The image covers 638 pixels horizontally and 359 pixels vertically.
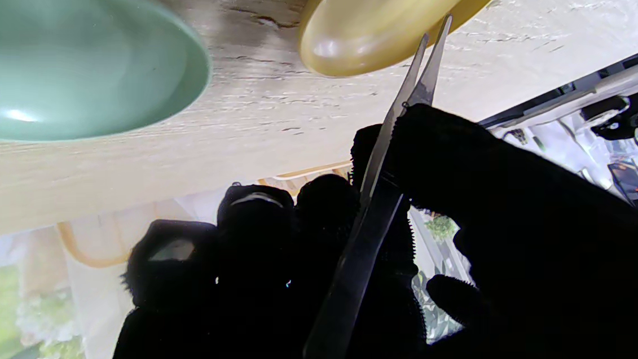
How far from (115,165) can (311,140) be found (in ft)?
0.688

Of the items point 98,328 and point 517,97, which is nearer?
point 98,328

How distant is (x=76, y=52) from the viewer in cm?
11.2

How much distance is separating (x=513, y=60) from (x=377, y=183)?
33.2 cm

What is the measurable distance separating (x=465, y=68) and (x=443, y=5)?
0.166m

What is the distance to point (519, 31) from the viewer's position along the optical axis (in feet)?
0.835

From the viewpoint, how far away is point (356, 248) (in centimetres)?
8.4

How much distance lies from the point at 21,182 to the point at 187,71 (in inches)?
7.27

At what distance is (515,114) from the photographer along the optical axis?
1401mm

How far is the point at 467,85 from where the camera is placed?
1.229ft

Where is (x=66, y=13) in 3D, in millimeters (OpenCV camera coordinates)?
(-81, -54, 97)

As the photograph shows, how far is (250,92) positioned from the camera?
20.1cm

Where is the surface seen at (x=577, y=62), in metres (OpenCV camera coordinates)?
(0.379, -0.172, 0.449)

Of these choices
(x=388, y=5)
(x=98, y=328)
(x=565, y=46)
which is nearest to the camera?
(x=388, y=5)

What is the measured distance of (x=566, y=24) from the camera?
27.6 centimetres

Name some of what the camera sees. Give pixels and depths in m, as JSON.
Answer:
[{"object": "mint bowl", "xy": [68, 57], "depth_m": 0.113}]

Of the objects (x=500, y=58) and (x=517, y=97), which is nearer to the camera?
(x=500, y=58)

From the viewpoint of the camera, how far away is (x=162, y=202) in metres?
0.470
